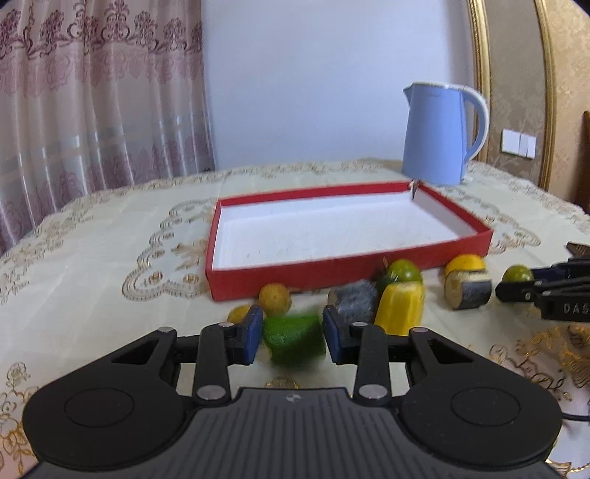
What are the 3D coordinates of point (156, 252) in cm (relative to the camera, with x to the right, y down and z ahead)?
(-17.5, 1.0, 32.3)

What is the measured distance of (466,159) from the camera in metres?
0.52

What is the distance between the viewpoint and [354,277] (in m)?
0.24

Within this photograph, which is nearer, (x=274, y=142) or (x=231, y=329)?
(x=231, y=329)

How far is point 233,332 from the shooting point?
10.4 cm

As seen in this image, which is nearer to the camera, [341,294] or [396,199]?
[341,294]

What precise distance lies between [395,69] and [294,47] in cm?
46.7

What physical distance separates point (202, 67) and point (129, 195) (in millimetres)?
974

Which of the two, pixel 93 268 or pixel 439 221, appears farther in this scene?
pixel 439 221

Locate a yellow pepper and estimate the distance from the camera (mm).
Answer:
(402, 308), 169 mm

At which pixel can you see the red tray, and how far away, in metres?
(295, 276), 0.234 metres

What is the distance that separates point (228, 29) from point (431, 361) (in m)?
1.50

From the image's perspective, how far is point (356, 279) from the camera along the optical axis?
0.809ft

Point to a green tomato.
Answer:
(405, 271)

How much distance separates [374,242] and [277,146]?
1096 millimetres

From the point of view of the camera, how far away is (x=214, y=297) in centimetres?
23.5

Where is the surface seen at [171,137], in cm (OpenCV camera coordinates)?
(-56.8, -50.4, 113.4)

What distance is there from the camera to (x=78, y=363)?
6.36 inches

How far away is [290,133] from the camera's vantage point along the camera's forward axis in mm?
1247

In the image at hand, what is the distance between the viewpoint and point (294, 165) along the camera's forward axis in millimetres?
693
